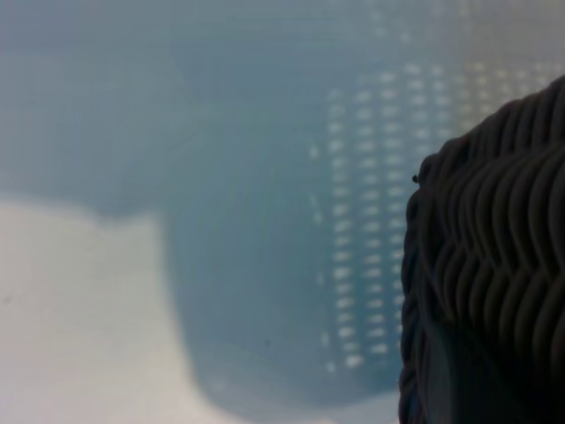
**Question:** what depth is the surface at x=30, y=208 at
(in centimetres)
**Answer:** The surface at x=30, y=208 sits about 15 cm away.

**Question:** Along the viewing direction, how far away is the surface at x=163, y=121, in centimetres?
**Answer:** 16 cm from the camera.

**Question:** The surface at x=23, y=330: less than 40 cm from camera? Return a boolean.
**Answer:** True

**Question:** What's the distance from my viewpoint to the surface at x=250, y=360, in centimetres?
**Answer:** Somewhere near 18 cm.

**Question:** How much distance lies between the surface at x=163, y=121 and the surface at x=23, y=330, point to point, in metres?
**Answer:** ~0.08 m

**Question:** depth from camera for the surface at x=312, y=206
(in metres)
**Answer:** That's 0.19 m.

